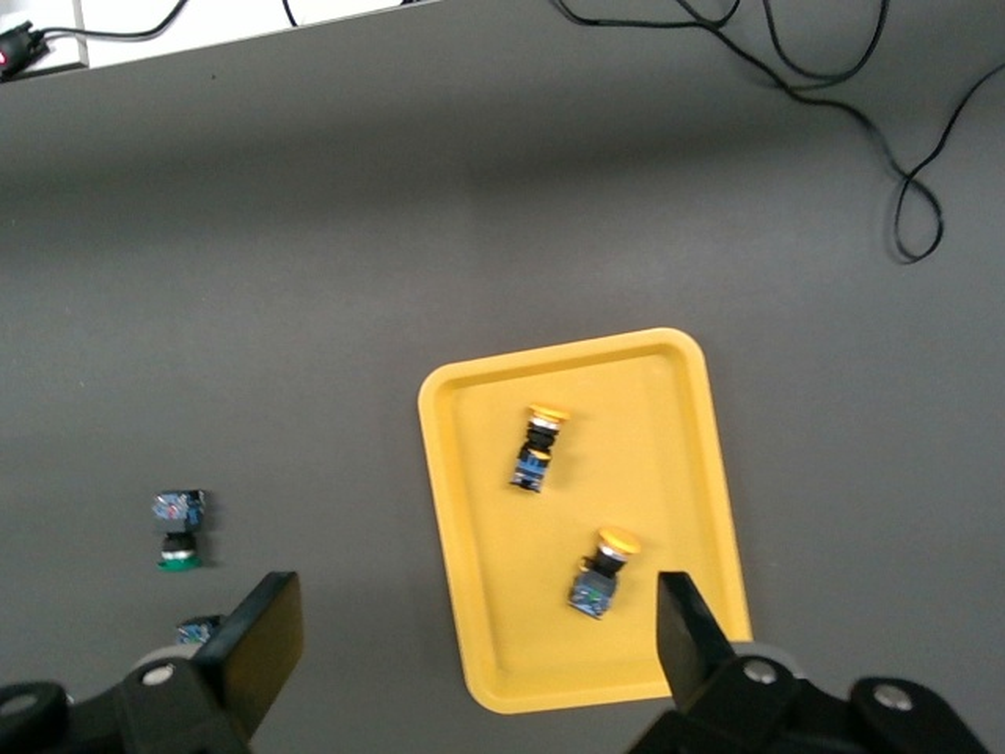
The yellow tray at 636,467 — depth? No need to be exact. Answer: Around 23 inches
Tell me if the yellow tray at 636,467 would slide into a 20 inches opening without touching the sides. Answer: Yes
